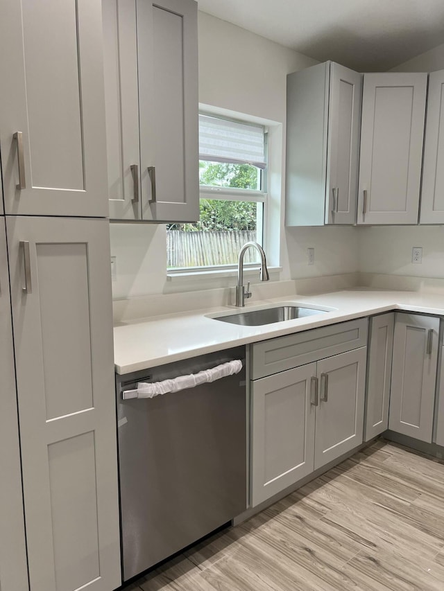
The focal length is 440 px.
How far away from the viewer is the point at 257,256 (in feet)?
9.20

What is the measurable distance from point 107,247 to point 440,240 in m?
2.49

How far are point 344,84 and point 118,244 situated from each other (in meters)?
1.70

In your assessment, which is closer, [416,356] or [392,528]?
[392,528]

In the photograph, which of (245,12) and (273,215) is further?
(273,215)

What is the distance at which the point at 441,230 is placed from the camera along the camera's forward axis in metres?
2.98

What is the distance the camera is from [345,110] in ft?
8.71

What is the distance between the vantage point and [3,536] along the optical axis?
1.22 metres

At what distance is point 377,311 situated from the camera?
245 centimetres

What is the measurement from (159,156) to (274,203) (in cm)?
124

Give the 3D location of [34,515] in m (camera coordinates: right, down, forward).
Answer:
(-0.55, 0.64, 1.27)

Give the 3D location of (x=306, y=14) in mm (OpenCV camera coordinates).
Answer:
(461, -1527, 2377)

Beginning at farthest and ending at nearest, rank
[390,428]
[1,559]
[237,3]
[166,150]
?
[390,428] > [237,3] > [166,150] > [1,559]

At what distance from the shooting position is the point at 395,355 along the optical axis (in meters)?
2.64

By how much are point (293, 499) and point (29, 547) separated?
1.34 metres

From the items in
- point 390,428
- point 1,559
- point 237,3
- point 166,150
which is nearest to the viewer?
point 1,559

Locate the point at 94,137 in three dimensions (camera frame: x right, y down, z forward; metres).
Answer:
(-0.37, -0.46, 1.29)

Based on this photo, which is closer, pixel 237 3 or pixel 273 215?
pixel 237 3

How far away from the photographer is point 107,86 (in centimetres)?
159

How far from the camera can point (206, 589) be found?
1.64 metres

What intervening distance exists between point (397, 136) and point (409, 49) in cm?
64

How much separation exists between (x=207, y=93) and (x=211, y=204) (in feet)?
1.90

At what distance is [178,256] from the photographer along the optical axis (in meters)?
2.40
